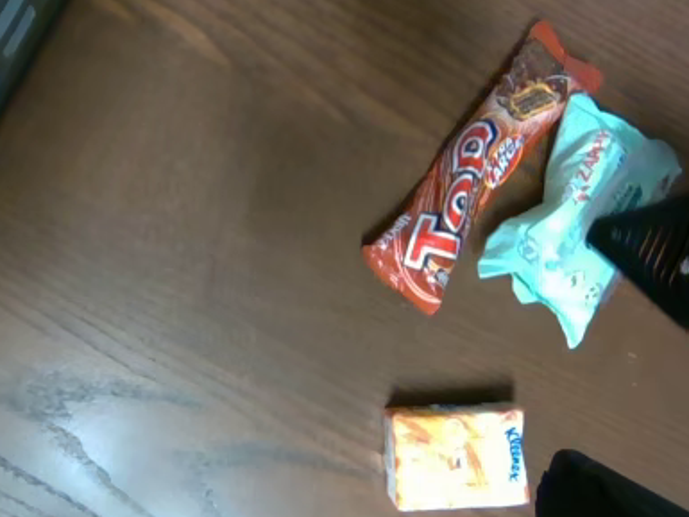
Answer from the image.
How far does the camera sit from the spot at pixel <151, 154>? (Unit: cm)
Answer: 31.8 cm from the camera.
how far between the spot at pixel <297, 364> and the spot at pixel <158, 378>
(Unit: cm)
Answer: About 7.9 cm apart.
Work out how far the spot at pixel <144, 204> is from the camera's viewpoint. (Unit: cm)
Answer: It's 31.5 cm away.
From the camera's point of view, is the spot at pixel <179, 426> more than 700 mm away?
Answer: No
